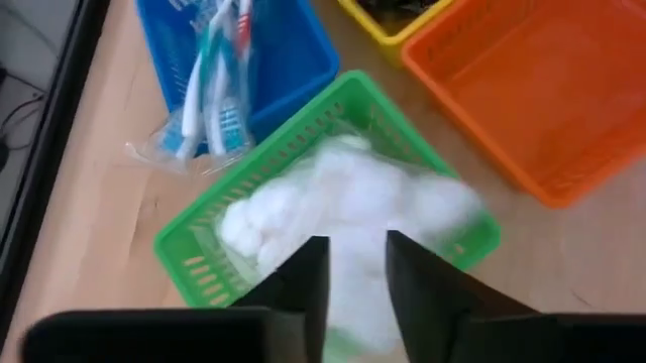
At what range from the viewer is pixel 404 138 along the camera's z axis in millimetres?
171

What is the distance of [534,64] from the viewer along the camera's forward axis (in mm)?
211

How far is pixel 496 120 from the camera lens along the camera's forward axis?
211 millimetres

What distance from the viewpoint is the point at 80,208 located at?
0.303 m

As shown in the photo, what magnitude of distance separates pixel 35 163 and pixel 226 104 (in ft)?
0.818

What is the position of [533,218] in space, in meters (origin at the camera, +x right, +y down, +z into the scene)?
(0.125, 0.020, 0.196)

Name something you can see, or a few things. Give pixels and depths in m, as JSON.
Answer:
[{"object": "green bin", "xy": [199, 261], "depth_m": 0.197}, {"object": "white lumpy packets", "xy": [343, 206], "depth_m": 0.163}, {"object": "thin blue-and-white sticks", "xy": [207, 85], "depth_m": 0.198}]

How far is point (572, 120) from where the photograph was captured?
19.8 centimetres

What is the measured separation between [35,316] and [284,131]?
11.81 inches

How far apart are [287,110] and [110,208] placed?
205 mm

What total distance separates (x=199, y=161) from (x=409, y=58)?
0.613ft

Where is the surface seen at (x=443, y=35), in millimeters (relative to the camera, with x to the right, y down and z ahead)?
(68, -86, 187)

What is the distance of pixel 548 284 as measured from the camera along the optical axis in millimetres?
187

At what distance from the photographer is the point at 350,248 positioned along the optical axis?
6.18 inches

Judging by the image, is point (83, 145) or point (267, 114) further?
point (83, 145)

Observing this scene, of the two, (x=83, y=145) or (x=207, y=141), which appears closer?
(x=207, y=141)

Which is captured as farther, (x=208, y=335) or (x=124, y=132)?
(x=124, y=132)

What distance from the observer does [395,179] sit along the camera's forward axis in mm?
155
